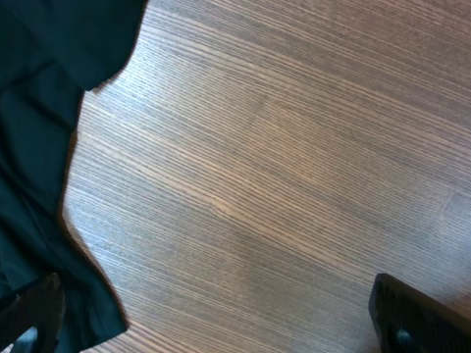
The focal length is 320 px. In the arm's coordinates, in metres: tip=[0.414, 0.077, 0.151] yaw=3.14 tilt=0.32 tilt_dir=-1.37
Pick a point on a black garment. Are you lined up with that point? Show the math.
Black garment: pixel (6, 57)
Going straight down, the gripper lands at: (231, 190)
Offset right in the image ~ -0.170 m
Offset up in the image ~ 0.101 m
Image right, in the arm's axes = (cos(yaw), sin(yaw)) = (cos(3.14), sin(3.14)) = (-1.000, 0.002)
Image up, in the arm's axes = (-sin(yaw), cos(yaw)) = (-0.002, -1.000)
Move = offset right * image right + offset up * image up = -0.170 * (-1.000, 0.002) + 0.101 * (-0.002, -1.000) = (0.170, -0.101) m
Target = tip + move = (0.414, 0.077) + (0.170, -0.101) = (0.584, -0.024) m
Length of the move = sqrt(0.170**2 + (-0.101)**2) = 0.198 m
Lined up (within 0.02 m)? 0.198 >= 0.02, so no
